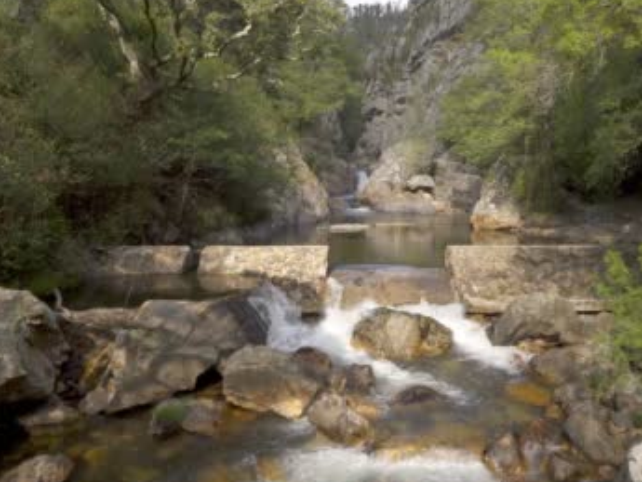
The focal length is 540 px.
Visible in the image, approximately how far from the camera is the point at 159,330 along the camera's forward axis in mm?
10022

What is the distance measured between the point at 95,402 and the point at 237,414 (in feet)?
7.19

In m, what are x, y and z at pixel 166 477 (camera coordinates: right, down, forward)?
(-1.91, 2.94, 6.92)

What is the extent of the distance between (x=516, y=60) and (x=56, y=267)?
16.0 metres

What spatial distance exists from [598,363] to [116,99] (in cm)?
1665

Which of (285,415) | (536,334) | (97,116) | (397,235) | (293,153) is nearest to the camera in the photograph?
(285,415)

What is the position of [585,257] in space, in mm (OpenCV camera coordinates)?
(6580, 413, 13200)

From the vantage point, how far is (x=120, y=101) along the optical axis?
1876 centimetres

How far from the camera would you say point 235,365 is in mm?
9135

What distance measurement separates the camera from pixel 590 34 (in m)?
10.6

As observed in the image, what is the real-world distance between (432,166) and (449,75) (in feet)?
43.4

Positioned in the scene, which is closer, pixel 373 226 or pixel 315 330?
pixel 315 330

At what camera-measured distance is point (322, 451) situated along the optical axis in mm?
7435

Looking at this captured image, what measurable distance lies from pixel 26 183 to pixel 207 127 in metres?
8.78

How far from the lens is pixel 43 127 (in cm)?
1508

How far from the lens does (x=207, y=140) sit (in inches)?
783

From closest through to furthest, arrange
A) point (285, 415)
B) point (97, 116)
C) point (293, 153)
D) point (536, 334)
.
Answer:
point (285, 415) < point (536, 334) < point (97, 116) < point (293, 153)

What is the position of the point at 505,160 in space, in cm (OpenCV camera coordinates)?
(971, -421, 2802)

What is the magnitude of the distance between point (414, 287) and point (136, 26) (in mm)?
15867

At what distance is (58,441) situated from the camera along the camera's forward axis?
305 inches

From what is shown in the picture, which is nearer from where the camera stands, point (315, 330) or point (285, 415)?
point (285, 415)

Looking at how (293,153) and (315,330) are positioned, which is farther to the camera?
(293,153)

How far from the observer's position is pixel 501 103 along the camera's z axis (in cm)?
2873
